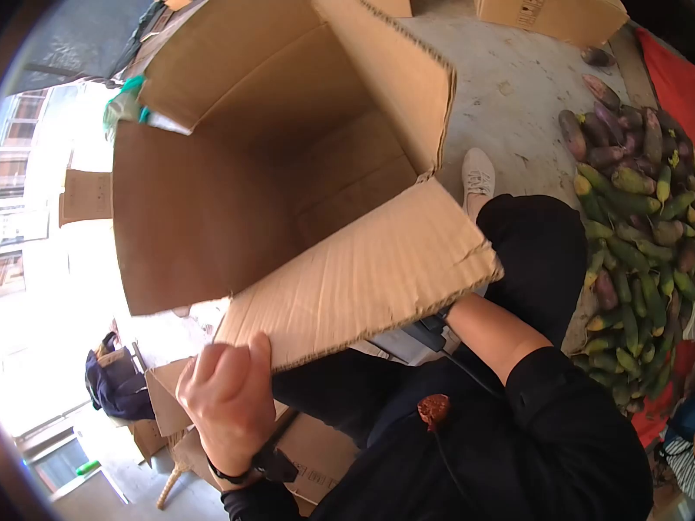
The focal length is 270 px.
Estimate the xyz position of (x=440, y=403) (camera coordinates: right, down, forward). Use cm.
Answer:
(9.6, 15.5, 24.5)

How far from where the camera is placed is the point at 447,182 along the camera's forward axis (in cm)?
67.8

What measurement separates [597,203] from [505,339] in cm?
63.7

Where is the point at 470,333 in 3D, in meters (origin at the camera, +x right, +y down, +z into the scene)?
(0.155, 0.094, 0.307)

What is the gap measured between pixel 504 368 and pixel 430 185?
237mm

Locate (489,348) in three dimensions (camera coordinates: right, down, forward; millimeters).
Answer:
(172, 110, 284)

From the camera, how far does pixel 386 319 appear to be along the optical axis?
150 millimetres

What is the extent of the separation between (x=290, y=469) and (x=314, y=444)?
1.361 feet

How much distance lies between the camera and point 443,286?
140 mm

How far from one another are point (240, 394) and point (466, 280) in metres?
0.157

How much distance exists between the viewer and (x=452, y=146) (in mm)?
660

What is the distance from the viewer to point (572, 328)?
23.18 inches

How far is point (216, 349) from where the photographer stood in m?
0.164

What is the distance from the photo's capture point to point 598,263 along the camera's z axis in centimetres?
49.5

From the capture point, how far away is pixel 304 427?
602 millimetres

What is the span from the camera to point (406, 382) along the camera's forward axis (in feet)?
1.467

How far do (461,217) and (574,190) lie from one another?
0.710m
